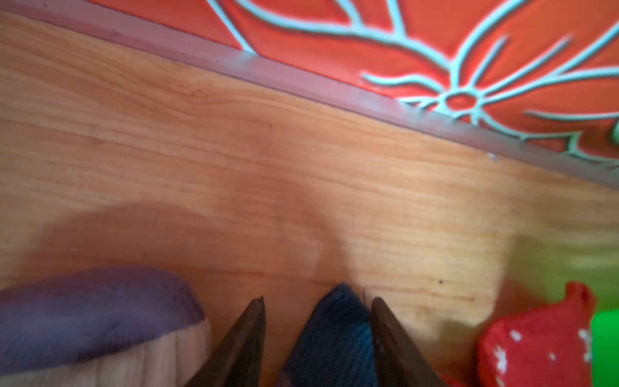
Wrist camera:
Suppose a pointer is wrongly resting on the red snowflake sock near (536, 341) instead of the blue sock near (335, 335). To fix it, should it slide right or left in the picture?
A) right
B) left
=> B)
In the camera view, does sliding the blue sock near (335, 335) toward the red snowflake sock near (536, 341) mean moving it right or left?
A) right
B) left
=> A)
